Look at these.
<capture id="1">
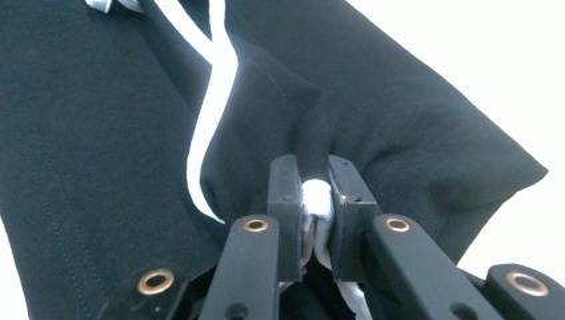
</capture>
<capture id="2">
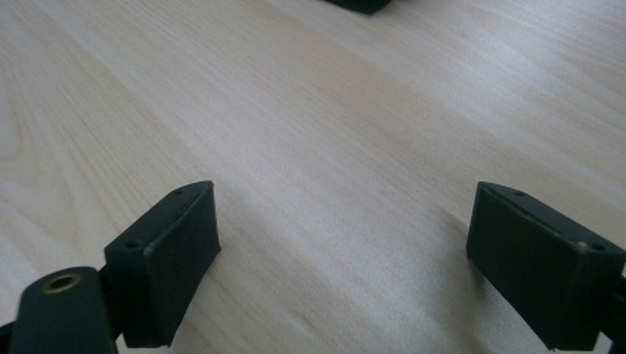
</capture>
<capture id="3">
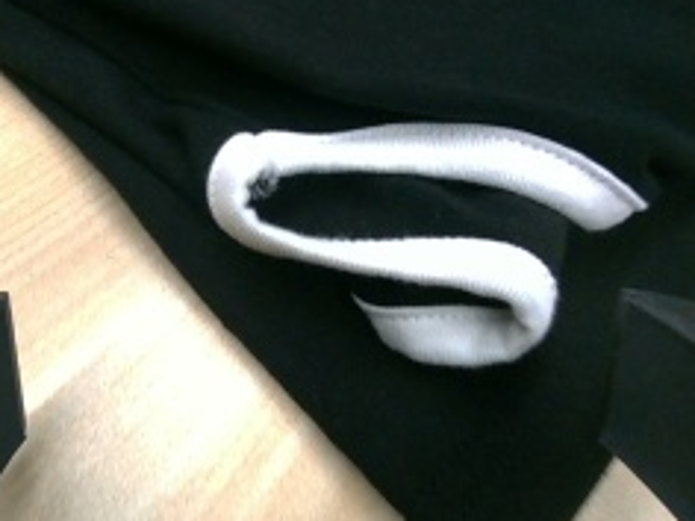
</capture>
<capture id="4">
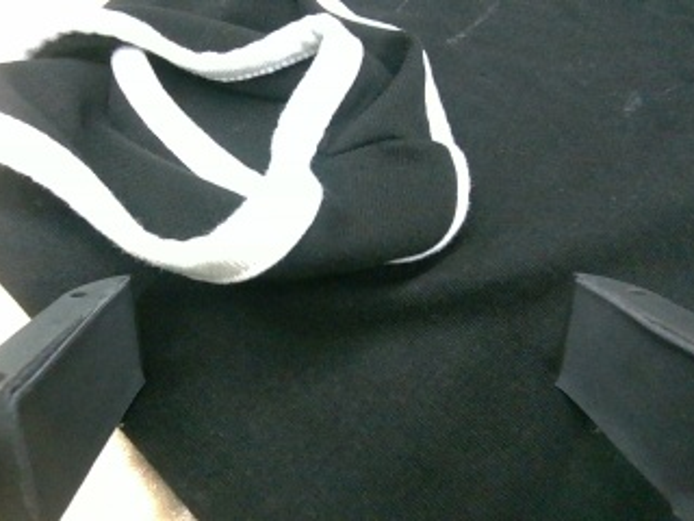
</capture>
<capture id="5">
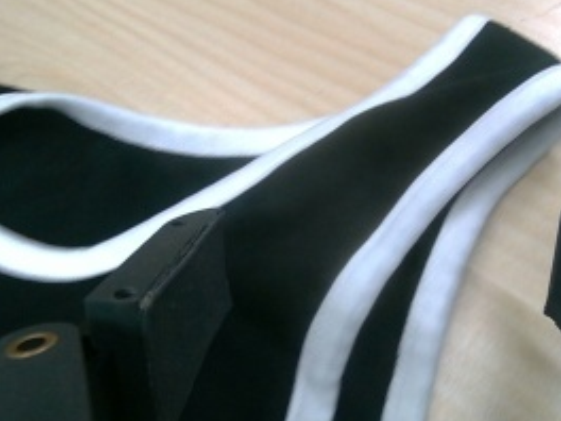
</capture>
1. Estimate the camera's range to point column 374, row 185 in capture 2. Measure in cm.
Its depth is about 11.8 cm.
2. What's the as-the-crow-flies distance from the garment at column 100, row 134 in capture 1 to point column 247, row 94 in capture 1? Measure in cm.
About 7.9 cm, straight-line.
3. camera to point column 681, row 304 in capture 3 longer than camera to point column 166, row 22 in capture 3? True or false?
false
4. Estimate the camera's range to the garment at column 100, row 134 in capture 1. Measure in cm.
It's 14.9 cm away.
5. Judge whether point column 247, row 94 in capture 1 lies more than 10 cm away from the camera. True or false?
true
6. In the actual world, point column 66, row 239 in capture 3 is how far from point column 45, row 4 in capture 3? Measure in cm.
Approximately 5.9 cm.
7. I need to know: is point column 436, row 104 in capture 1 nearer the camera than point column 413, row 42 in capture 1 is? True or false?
true
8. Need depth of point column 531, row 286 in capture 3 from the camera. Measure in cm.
It's 9.9 cm away.
